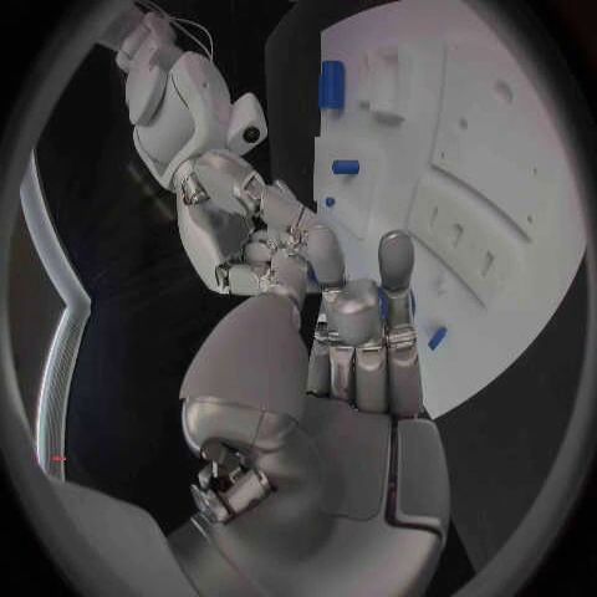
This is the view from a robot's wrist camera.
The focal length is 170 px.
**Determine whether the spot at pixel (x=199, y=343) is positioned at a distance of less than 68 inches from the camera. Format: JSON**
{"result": true}

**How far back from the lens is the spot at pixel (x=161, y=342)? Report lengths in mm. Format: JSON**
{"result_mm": 798}

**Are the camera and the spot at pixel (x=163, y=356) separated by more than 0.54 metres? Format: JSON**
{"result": true}

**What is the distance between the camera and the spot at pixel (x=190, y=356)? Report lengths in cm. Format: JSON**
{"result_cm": 76.5}

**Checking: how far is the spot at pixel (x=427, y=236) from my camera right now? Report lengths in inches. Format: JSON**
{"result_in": 5.6}

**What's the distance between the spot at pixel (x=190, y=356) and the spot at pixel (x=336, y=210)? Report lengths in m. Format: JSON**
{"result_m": 0.884}

